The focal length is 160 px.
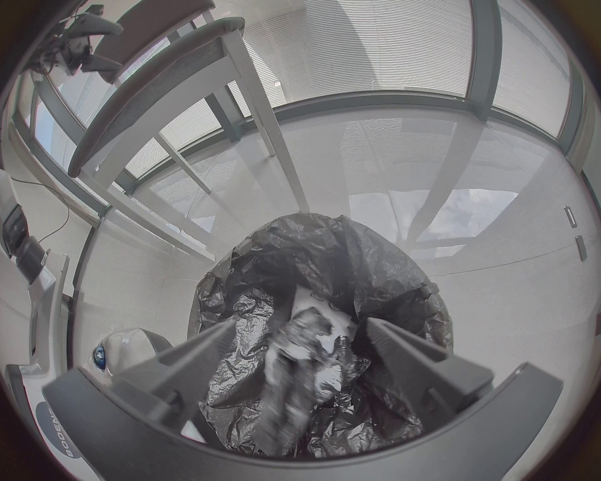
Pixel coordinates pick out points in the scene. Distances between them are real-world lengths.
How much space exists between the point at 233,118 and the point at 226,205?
596mm

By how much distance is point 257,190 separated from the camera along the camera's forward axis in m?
0.56

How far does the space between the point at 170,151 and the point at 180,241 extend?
373mm

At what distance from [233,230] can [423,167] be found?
0.65 meters

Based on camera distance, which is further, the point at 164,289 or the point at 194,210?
the point at 194,210

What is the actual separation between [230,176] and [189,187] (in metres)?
0.29

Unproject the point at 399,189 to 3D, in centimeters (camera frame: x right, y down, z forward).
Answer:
(28.3, -14.8, 41.0)

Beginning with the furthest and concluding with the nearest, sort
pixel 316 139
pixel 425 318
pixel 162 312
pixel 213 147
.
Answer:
1. pixel 213 147
2. pixel 316 139
3. pixel 162 312
4. pixel 425 318

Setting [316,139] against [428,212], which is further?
[316,139]

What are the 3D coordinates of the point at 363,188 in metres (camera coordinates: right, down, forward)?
(0.185, -0.153, 0.444)

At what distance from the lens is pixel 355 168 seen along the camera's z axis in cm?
48.9

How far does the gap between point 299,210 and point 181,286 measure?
465 millimetres

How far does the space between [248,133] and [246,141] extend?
94 mm

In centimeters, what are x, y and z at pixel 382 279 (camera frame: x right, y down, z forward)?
(6.1, 2.8, 11.0)

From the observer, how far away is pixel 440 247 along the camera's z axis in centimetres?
31.0

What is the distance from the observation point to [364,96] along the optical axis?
621 mm

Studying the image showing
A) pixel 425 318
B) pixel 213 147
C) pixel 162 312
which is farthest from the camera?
pixel 213 147

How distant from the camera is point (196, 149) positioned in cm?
90.0

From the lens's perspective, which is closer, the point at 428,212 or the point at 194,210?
the point at 428,212

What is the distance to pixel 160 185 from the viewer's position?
89.3cm

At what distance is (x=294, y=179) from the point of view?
35.8 centimetres

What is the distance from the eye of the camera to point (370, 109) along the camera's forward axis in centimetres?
64.8

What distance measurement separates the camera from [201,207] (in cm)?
61.4
